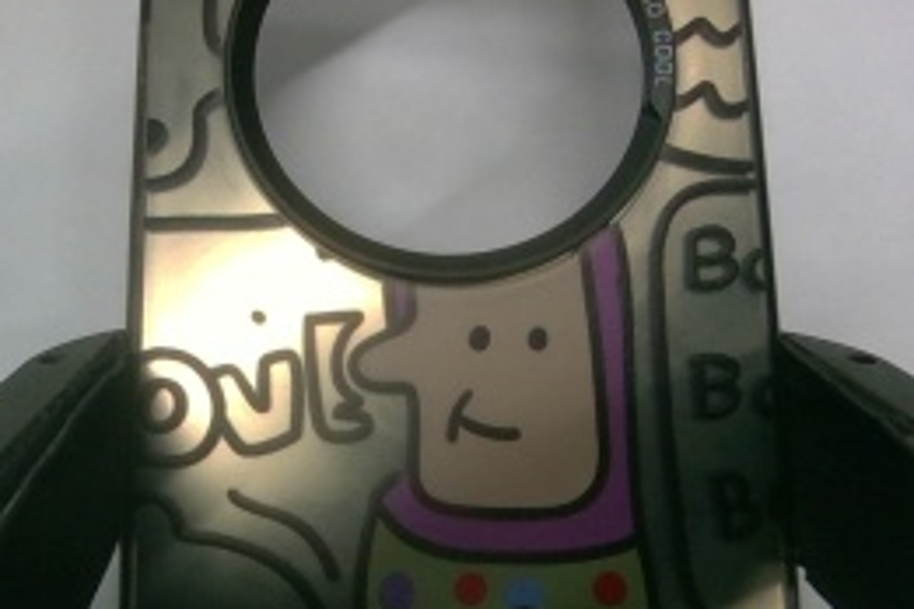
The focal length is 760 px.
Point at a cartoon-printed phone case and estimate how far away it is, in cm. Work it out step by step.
Position in the image: (457, 558)
Endpoints: (131, 325), (772, 325)
Apparent size = 772 − 131 = 641 px
Physical size ≈ 7.1 cm
Distance = focal length × physical size / apparent size = 760 × 7.1 / 641 = 8.4 cm
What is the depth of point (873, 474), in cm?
7.0
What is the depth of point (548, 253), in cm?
8.5
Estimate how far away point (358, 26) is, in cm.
12.3
